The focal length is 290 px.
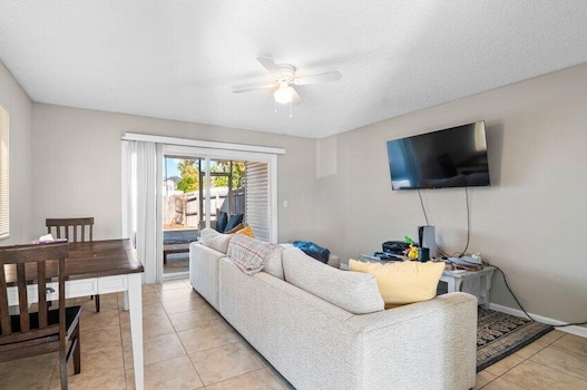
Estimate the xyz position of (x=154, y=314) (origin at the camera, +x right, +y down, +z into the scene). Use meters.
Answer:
(-1.44, 1.23, 2.87)

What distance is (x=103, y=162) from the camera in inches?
148

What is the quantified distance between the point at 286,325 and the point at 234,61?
2.17 m

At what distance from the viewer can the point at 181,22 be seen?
6.54ft

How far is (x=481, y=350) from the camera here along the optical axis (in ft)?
7.92

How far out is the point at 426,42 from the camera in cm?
237

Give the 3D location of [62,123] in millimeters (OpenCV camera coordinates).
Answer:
(-2943, -912, 3530)

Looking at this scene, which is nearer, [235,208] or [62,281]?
[62,281]

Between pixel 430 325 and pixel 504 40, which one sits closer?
pixel 430 325

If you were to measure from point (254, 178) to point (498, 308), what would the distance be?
3.89 meters

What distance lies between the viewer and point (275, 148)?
5194 millimetres

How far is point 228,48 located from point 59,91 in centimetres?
224

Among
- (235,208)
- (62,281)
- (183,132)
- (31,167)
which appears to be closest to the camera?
(62,281)

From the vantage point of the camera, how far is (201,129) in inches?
178

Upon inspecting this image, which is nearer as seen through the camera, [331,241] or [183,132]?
[183,132]

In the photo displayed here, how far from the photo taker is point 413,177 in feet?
12.9

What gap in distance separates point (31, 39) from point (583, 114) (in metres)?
4.64

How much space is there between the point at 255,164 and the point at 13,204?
341 centimetres

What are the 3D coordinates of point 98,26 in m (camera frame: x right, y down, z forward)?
(-1.39, -1.19, 2.00)

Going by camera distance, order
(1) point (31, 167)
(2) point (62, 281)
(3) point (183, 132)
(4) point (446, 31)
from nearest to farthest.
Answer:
(2) point (62, 281) → (4) point (446, 31) → (1) point (31, 167) → (3) point (183, 132)

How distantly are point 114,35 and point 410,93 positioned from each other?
2958mm

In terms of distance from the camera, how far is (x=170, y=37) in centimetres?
216

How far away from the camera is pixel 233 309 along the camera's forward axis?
248 centimetres
